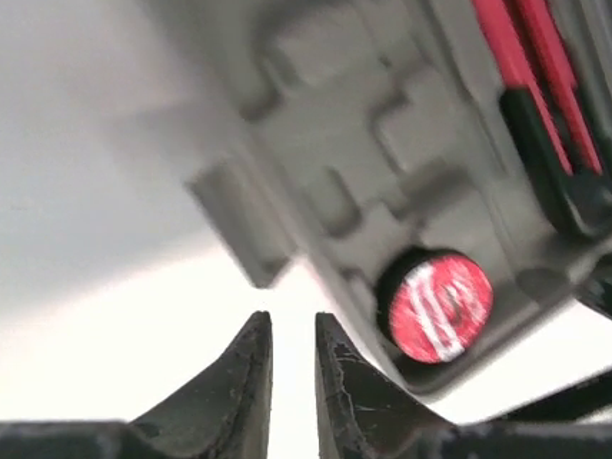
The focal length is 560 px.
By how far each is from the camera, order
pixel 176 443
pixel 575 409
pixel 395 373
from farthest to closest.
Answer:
pixel 575 409 > pixel 395 373 > pixel 176 443

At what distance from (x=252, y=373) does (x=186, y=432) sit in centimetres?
2.9

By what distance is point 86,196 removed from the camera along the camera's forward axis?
17.5cm

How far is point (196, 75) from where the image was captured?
17.6 centimetres

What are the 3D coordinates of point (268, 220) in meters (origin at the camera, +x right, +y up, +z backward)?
(-0.012, 0.002, -0.171)

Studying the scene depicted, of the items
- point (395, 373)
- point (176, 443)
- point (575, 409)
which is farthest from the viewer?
point (575, 409)

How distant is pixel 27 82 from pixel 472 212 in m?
0.156

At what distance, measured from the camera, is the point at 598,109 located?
20.0cm

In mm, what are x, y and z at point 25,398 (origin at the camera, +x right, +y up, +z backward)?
(-96, -57, -185)

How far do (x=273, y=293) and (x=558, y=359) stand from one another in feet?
0.453

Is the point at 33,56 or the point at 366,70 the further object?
the point at 366,70

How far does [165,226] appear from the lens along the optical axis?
18.5 cm

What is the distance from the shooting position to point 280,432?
21.7 cm

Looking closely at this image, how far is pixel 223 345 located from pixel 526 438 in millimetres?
175

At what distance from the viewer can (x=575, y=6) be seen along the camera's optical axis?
7.34 inches

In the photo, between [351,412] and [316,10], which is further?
[316,10]

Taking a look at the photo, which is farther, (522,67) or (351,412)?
(522,67)

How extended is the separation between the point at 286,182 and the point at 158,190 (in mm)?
42

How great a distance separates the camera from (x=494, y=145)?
20.4 cm

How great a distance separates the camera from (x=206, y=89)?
0.178 m

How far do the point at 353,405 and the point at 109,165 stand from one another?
0.405ft

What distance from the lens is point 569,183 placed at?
20.4 centimetres

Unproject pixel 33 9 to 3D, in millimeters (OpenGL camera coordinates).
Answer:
(-78, 63, -160)
